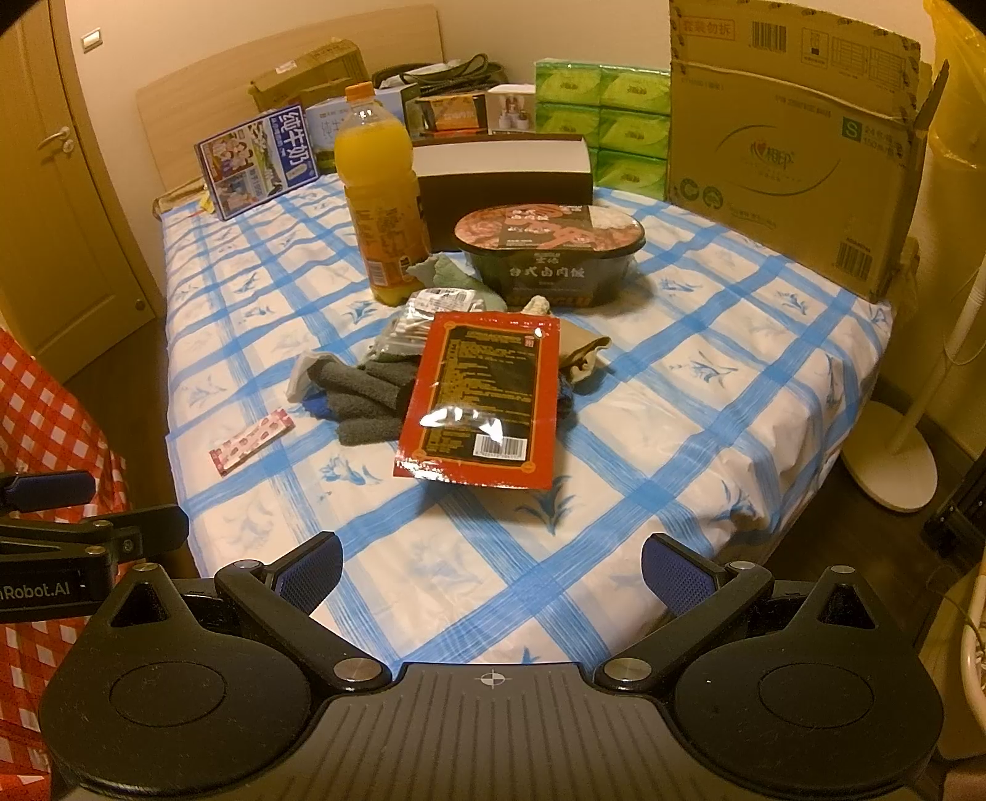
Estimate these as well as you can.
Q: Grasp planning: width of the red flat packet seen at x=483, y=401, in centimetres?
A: 11.1 cm.
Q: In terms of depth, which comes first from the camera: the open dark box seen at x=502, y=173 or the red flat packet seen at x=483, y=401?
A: The red flat packet.
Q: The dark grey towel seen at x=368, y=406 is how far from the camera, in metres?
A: 0.400 m.
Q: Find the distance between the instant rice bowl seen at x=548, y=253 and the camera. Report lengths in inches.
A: 17.4 in.
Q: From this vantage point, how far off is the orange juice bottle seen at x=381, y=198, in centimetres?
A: 44.6 cm.
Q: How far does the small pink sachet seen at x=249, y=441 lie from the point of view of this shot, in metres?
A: 0.400 m.
